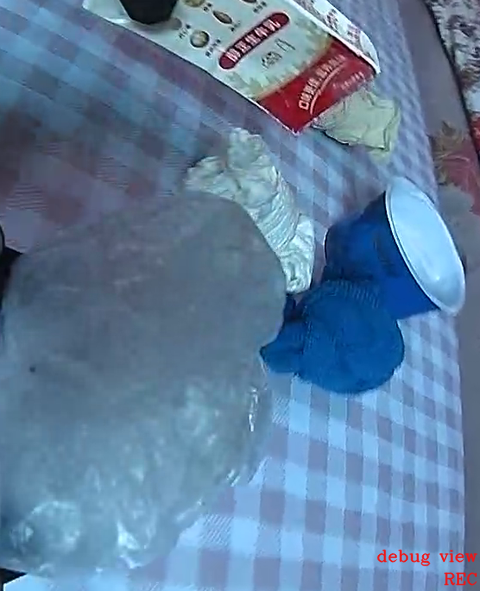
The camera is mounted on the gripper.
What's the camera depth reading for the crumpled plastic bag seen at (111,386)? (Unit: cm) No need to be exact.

I'd say 8cm.

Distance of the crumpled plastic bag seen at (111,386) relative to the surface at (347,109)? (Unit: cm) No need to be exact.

Roughly 29cm in a straight line.

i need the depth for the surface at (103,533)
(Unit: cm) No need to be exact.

Somewhere near 7cm.

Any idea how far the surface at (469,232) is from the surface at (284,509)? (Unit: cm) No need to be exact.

Close to 40cm.

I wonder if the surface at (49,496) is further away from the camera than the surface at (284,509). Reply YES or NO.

NO

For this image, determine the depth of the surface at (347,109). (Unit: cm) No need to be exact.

Looks like 32cm.

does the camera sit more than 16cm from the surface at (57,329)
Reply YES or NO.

NO

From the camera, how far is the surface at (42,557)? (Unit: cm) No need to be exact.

Roughly 7cm.

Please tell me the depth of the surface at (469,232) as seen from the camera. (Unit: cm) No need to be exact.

I'd estimate 51cm.

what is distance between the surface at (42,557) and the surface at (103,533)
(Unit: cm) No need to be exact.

1cm or so.

